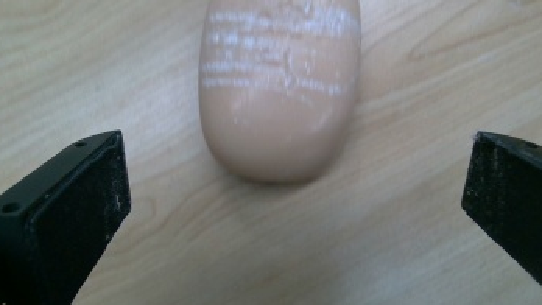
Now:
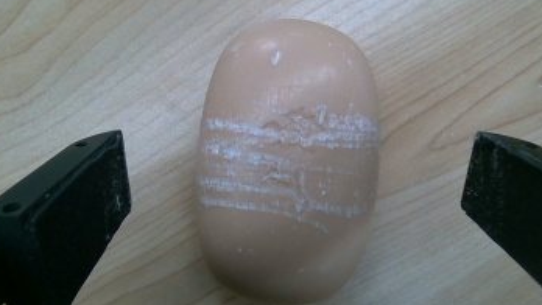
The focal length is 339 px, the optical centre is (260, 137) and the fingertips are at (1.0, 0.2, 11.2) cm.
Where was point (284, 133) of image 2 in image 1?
[275, 21]
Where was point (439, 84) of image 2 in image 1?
[418, 2]
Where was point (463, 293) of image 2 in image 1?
[439, 185]
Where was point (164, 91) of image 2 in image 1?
[173, 5]
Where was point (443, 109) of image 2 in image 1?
[421, 24]
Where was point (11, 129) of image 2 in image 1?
[39, 41]
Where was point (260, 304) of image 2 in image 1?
[257, 192]
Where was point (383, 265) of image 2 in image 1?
[369, 159]
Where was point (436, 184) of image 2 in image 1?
[415, 90]
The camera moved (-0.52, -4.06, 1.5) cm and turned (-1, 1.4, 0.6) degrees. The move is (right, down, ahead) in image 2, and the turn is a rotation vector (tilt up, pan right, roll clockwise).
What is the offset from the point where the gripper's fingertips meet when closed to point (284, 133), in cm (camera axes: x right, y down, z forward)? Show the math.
In image 1: (275, 21)
Lens distortion: small
With the camera's turn undone = (275, 21) rotated by (1, -1.4, -0.6) degrees = (266, 14)
Shift in y = 14 − 133 = -119 px
Pixels from centre = 14 − 137 = -123 px
Depth = (focal length × move down − pixels from centre × move ahead) / shift = (339 × (-4.06) − (-123) × 1.5) / (-119) = (-1376.34 − (-184.5)) / (-119) = -1191.84 / (-119) = 10.0 cm
Right of the camera = (x − centre x) × depth / focal length = (284 − 260) × 10.0 / 339 = 0.7 cm
Down from the camera = (y − centre y) × depth / focal length = (133 − 137) × 10.0 / 339 = -0.1 cm
From the fingertips = (right, down, depth) − fingertips = (0.7, -0.1, 10.0) − (1.0, 0.2, 11.2) = (-0.3, -0.3, -1.2) cm
Between the fingers? yes
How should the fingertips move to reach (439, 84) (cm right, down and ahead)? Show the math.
In image 1: (418, 2)
Lens distortion: small
With the camera's turn undone = (418, 2) rotated by (1, -1.4, -0.6) degrees = (408, -5)
Shift in y = -5 − 84 = -89 px
Pixels from centre = -5 − 137 = -142 px
Depth = (focal length × move down − pixels from centre × move ahead) / shift = (339 × (-4.06) − (-142) × 1.5) / (-89) = (-1376.34 − (-213)) / (-89) = -1163.34 / (-89) = 13.1 cm
Right of the camera = (x − centre x) × depth / focal length = (439 − 260) × 13.1 / 339 = 6.9 cm
Down from the camera = (y − centre y) × depth / focal length = (84 − 137) × 13.1 / 339 = -2.0 cm
From the fingertips = (right, down, depth) − fingertips = (6.9, -2.0, 13.1) − (1.0, 0.2, 11.2) = (5.9, -2.2, 1.9) cm
Between the fingers? no
